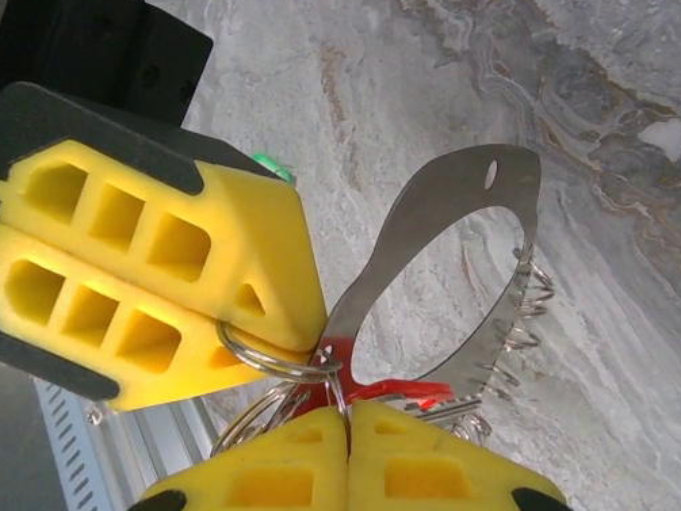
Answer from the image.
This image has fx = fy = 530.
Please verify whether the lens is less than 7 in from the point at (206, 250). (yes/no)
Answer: Yes
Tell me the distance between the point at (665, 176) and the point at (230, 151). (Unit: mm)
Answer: 214
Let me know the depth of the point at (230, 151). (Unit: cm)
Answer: 11.9
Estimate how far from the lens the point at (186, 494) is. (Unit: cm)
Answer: 6.5
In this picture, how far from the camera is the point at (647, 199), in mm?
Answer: 243
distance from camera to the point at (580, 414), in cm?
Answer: 23.6
